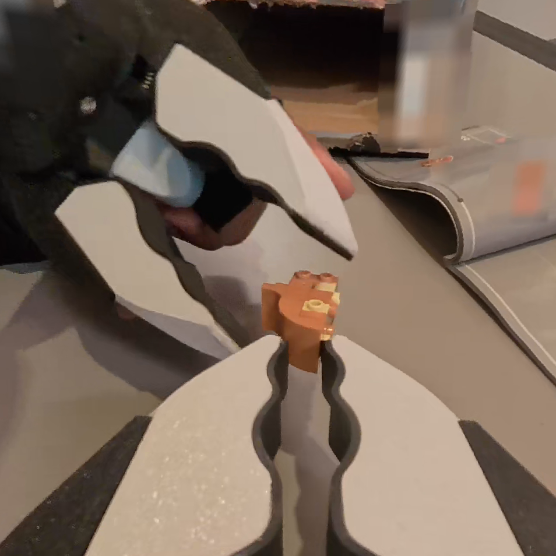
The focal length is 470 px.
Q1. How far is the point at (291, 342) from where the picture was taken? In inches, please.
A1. 5.5 inches

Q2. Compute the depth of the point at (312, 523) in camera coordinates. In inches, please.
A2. 6.6 inches

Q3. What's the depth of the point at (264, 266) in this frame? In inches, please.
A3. 11.8 inches

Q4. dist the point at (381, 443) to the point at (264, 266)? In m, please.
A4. 0.220 metres

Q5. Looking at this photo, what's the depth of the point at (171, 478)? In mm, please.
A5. 76 millimetres

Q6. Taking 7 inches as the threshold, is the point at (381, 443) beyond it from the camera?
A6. No

